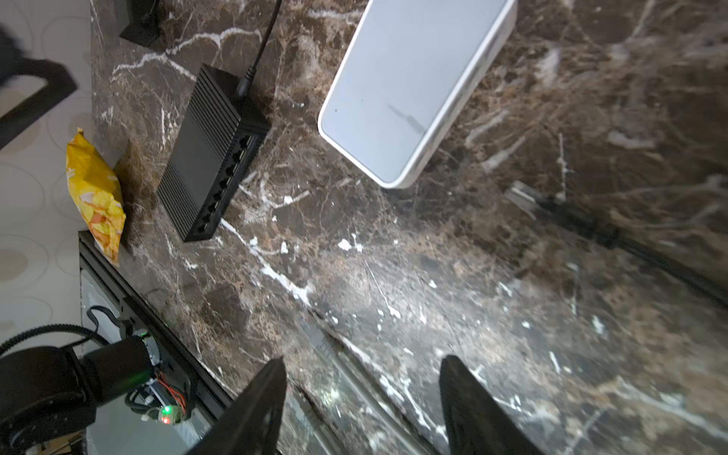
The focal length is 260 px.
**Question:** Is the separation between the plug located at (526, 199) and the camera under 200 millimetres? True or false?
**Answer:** True

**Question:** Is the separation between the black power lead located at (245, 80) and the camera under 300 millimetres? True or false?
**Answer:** True

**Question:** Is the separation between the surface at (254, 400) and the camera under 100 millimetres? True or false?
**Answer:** True

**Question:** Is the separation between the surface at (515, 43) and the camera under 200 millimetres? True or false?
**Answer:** True

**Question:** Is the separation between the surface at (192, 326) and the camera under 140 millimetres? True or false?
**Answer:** False

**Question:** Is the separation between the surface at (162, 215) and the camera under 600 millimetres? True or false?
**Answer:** True

